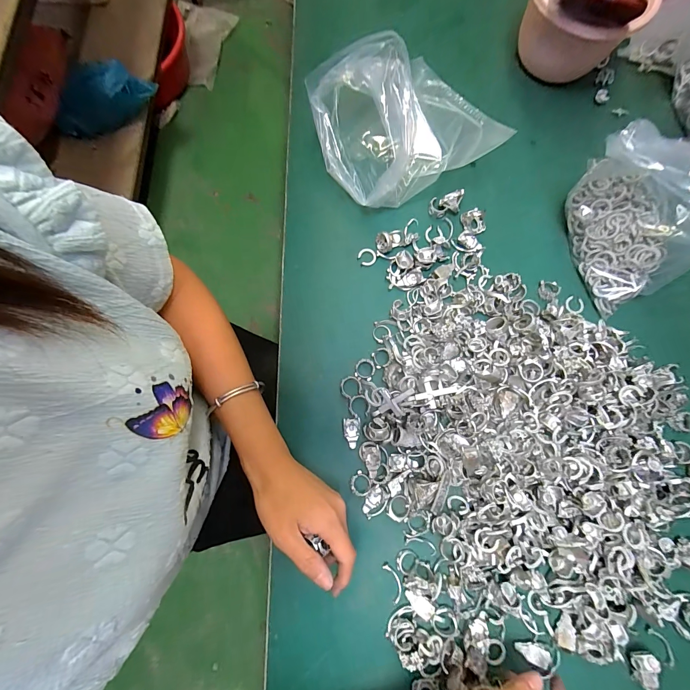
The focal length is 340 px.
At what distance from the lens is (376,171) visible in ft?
1.378

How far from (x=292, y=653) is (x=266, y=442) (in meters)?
0.200

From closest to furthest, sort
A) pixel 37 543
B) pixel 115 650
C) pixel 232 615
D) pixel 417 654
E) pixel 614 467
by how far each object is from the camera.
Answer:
pixel 37 543 < pixel 115 650 < pixel 417 654 < pixel 614 467 < pixel 232 615

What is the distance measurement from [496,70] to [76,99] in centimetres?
110.0

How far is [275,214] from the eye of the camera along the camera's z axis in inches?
44.15

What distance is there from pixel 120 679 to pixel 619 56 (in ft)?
5.358

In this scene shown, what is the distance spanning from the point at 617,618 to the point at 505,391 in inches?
9.00

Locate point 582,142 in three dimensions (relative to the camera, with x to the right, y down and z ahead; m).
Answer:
(0.312, -0.266, 0.441)

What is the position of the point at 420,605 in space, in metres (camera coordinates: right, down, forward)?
(0.072, 0.248, 0.320)

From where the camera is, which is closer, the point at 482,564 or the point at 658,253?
the point at 482,564

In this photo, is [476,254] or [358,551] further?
[476,254]

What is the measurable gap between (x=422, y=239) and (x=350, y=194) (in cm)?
10.4

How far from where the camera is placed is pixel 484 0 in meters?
0.467

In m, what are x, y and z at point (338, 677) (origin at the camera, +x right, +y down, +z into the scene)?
(-0.006, 0.311, 0.314)

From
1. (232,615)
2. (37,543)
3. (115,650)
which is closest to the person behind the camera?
(37,543)

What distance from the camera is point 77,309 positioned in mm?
185

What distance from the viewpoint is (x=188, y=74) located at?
1.122 m

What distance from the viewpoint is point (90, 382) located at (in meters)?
0.182

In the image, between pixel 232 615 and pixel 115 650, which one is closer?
pixel 115 650

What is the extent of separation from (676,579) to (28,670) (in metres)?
0.529

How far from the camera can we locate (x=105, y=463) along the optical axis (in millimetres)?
193

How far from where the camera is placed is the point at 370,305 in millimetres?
389

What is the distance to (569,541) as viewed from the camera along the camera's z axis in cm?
32.6
